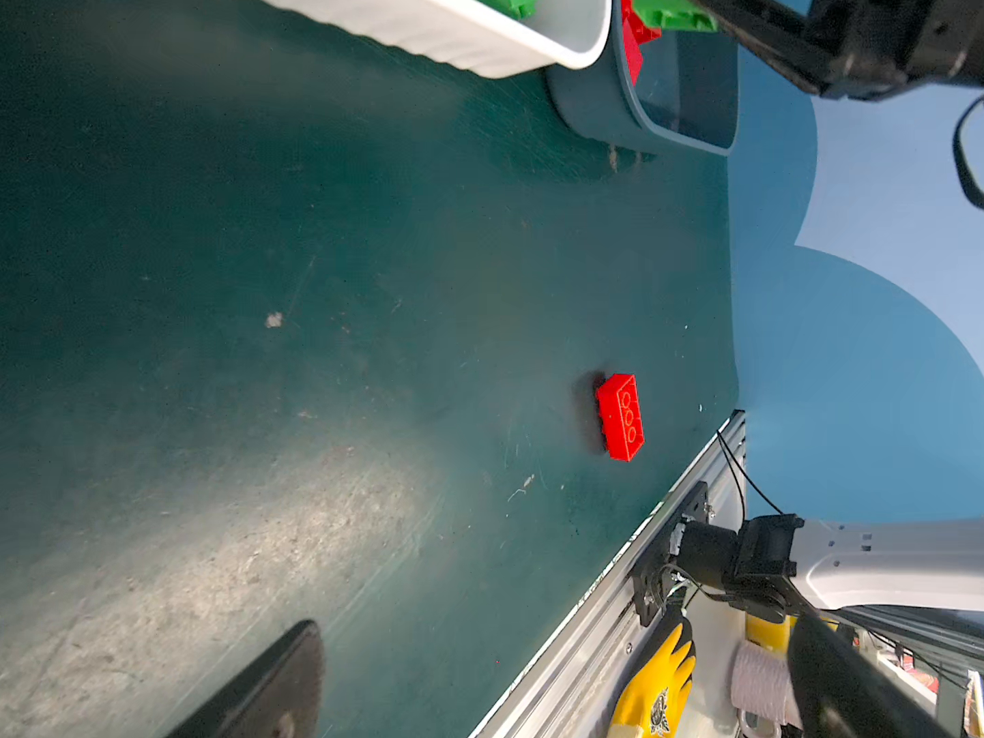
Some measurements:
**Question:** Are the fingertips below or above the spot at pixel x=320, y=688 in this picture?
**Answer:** above

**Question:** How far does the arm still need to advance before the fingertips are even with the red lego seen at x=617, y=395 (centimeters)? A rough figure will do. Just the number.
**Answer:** 26

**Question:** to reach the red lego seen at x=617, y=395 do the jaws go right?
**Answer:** yes

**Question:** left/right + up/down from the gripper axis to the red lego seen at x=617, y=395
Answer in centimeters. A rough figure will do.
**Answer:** right by 5 / down by 10

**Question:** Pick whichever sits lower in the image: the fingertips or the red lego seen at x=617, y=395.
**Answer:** the fingertips

